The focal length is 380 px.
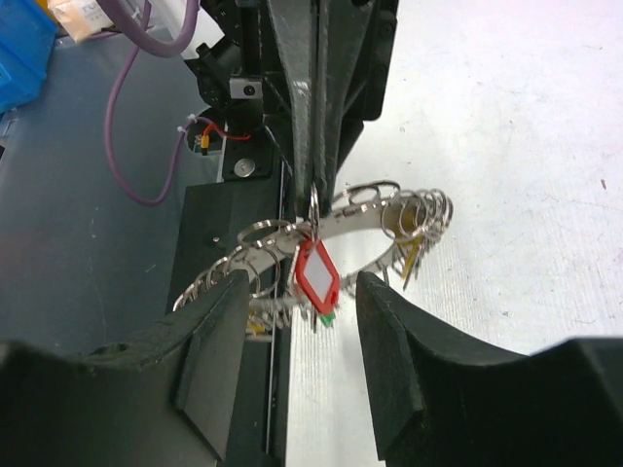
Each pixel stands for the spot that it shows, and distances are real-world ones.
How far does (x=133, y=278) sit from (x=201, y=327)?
17.90 inches

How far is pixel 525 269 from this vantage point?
0.40m

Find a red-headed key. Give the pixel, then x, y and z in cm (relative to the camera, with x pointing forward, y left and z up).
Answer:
(316, 275), at (16.4, -0.3, -1.9)

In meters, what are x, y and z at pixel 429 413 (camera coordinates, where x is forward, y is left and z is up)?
(0.064, -0.020, -0.030)

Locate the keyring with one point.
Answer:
(355, 219)

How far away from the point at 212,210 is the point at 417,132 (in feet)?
0.94

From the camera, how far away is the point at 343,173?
0.49 meters

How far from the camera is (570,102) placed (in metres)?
0.46

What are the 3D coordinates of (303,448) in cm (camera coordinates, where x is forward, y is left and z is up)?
(37.1, 0.6, -21.1)

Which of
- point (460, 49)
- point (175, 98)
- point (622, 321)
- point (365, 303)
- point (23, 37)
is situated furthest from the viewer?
point (23, 37)

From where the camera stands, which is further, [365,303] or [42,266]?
[42,266]

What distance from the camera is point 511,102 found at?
0.48m

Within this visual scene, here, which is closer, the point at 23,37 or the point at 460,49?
the point at 460,49

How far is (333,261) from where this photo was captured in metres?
0.45

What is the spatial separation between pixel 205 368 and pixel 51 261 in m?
0.56

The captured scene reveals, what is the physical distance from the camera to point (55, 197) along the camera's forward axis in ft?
1.93

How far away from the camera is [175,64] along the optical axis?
2.161ft

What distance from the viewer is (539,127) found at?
1.504 ft

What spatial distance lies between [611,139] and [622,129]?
0.02 meters
